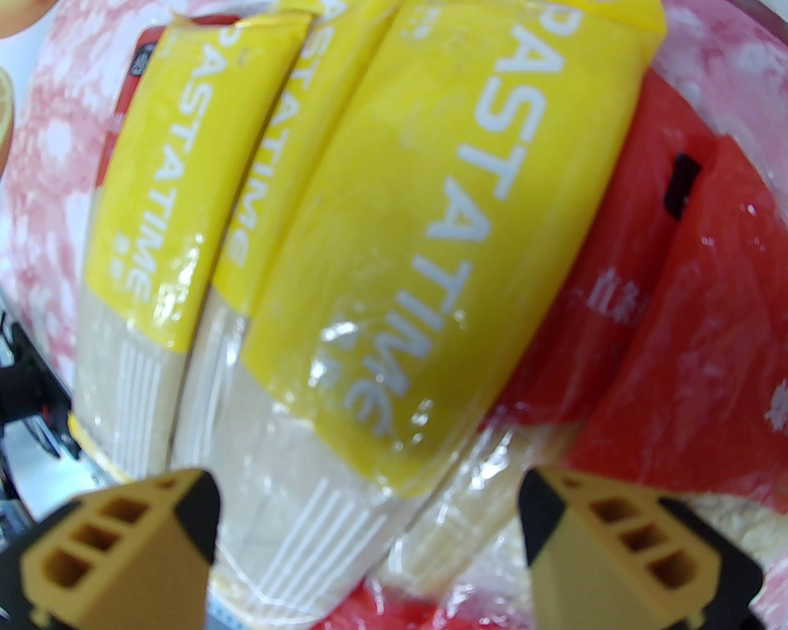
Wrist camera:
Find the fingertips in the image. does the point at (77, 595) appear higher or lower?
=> lower
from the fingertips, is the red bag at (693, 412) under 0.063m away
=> no
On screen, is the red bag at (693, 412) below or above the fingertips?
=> above
